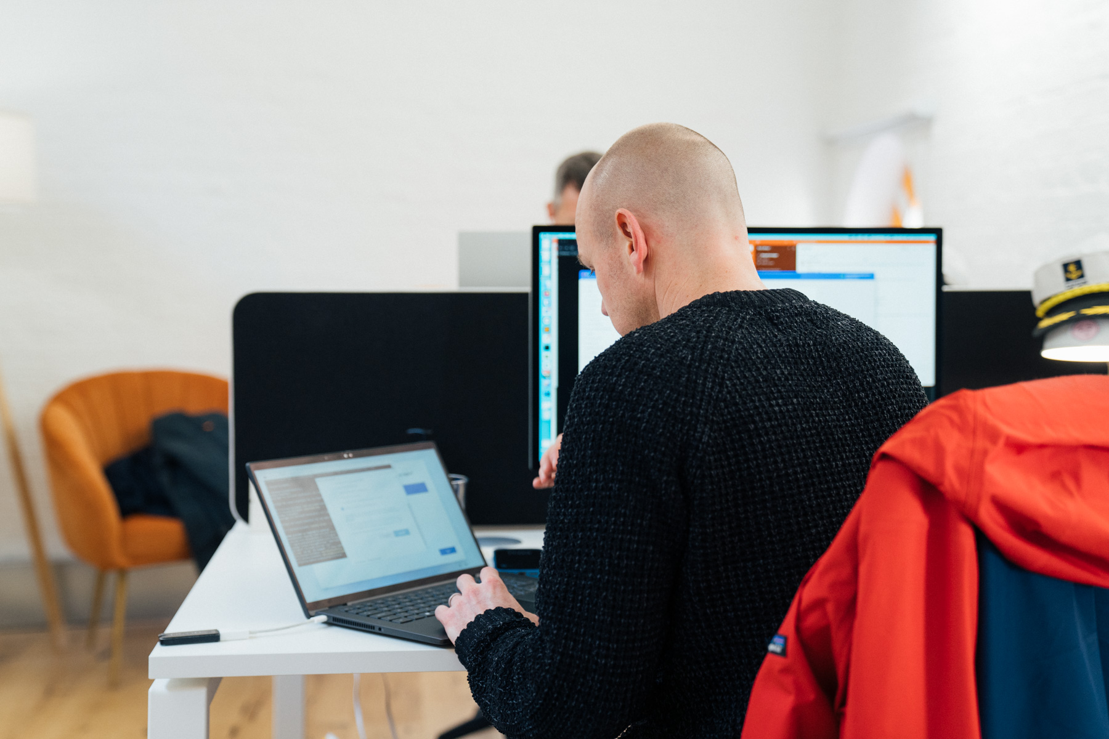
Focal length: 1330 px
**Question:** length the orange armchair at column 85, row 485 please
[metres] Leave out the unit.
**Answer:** 0.76

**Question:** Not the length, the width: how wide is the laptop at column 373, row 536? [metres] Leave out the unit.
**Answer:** 0.26

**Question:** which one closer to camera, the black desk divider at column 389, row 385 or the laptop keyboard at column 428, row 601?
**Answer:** laptop keyboard

